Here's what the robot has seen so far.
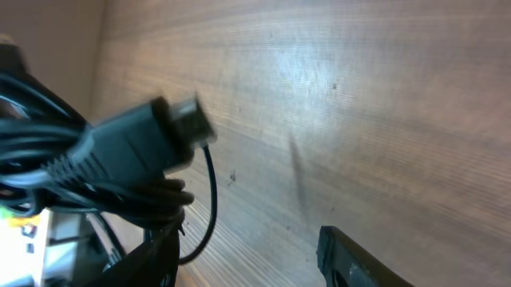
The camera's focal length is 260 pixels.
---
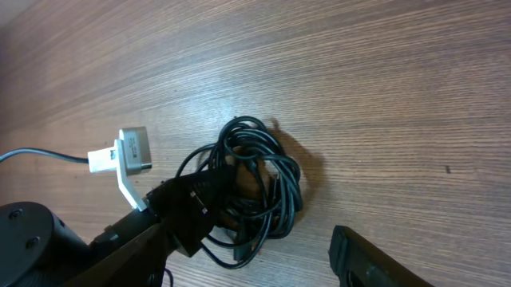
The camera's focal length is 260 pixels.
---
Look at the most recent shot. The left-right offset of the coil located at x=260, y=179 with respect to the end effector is 0.7 centimeters right.
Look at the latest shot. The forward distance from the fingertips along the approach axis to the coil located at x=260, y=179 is 17.3 centimeters.
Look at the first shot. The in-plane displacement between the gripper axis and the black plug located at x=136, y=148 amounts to 5.0 centimeters left and 2.3 centimeters up.
